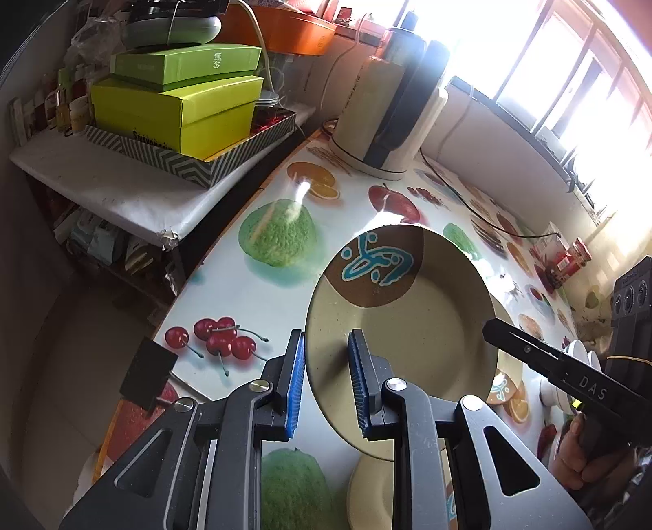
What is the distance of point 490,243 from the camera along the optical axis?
1.270ft

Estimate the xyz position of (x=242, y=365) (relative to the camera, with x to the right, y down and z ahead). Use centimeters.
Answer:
(-5.8, 6.5, 16.3)

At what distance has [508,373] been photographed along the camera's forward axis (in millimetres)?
213

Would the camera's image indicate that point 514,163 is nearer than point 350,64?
No

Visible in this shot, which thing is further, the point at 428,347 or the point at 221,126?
the point at 221,126

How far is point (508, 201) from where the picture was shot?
1.756ft

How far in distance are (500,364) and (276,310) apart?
25.5 centimetres

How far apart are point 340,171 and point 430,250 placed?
0.227 meters

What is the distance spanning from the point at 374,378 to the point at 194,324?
14.3 centimetres

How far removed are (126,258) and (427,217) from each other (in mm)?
567

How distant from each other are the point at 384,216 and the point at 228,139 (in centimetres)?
23.6

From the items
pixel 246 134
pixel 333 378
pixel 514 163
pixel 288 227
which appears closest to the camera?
pixel 333 378

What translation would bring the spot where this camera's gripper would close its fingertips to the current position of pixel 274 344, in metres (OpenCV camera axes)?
(-0.037, 0.018, 0.049)

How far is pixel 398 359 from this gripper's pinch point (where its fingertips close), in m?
0.047

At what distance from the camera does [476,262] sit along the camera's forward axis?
32.7 centimetres

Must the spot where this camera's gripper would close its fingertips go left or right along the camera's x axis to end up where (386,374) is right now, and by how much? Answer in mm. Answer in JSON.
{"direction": "right", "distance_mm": 24}

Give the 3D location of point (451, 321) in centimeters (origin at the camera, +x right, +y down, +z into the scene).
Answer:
(8.9, 3.3, 15.7)

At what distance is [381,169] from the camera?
1.161ft

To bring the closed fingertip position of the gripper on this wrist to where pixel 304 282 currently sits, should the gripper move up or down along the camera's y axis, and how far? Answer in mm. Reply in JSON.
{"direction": "up", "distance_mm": 27}

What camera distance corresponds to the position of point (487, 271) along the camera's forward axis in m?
0.328

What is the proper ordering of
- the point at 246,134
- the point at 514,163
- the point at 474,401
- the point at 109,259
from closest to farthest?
1. the point at 474,401
2. the point at 246,134
3. the point at 109,259
4. the point at 514,163

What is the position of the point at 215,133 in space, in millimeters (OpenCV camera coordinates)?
(-136, -174, 256)

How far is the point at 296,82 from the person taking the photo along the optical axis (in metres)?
0.414

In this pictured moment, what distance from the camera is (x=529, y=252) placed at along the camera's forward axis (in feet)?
1.527

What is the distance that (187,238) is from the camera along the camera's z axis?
0.757 feet

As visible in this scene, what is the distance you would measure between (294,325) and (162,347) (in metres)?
0.104

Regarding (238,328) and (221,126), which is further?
(221,126)
